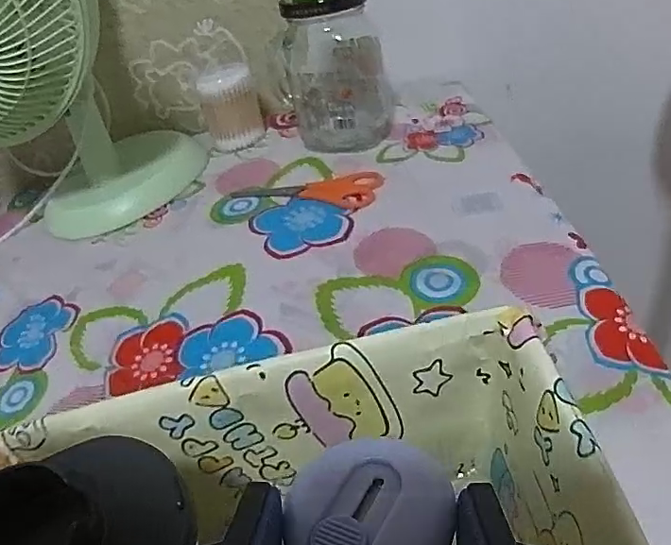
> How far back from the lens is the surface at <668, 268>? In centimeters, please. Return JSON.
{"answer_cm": 80.5}
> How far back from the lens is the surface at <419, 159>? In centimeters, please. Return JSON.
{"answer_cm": 47.4}
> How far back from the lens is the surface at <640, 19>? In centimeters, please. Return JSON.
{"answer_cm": 57.8}
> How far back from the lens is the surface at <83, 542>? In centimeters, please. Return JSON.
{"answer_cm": 11.8}
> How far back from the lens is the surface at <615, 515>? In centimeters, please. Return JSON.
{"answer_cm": 11.9}
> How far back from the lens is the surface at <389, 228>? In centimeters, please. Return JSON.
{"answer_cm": 40.1}
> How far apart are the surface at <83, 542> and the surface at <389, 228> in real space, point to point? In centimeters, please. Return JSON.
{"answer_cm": 31.4}
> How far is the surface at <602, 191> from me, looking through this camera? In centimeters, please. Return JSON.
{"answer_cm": 71.8}
